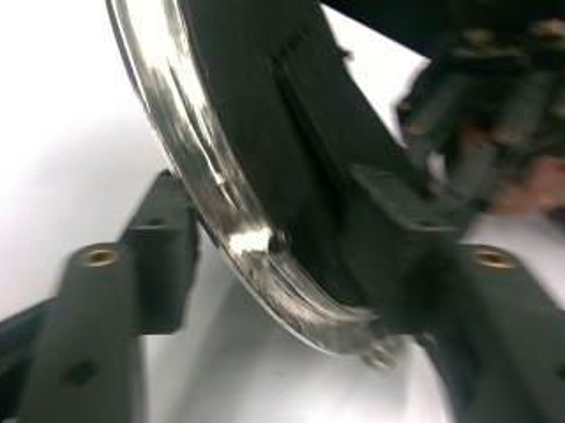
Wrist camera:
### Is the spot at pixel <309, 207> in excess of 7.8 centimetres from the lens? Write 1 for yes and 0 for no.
1

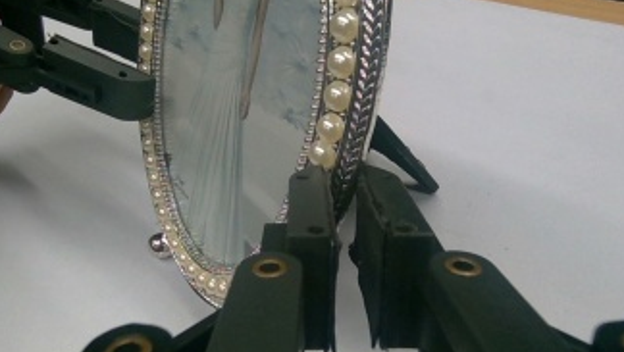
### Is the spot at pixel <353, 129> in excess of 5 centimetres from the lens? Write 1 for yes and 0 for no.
1

